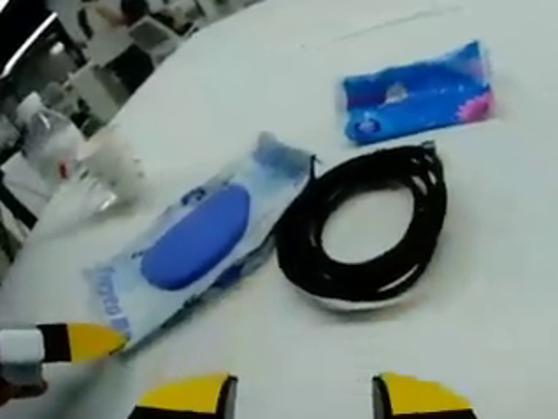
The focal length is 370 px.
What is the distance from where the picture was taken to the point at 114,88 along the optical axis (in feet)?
11.445

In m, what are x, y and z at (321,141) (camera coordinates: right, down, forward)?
(0.037, -0.060, 0.320)

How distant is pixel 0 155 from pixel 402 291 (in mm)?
5628

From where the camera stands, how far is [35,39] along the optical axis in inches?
155.45

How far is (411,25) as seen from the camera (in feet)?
1.367

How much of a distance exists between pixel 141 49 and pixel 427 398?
3451 millimetres

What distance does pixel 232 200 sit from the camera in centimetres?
30.0

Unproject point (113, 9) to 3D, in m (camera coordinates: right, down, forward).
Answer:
(-1.464, -1.729, 2.665)

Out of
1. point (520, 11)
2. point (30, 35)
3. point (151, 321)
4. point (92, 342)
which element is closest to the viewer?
point (92, 342)

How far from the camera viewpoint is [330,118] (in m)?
0.339

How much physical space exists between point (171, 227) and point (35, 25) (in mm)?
5443

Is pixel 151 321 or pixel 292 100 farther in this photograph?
pixel 292 100

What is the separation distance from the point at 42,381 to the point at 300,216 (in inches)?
8.47

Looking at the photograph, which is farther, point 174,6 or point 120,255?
point 174,6

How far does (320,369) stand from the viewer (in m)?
0.177

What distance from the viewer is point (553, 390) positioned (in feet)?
0.366

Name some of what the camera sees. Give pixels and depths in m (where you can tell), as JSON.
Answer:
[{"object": "coiled black cable", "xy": [367, 228]}, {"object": "small blue pouch", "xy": [418, 92], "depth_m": 0.289}]

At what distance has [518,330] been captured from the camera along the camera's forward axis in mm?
139
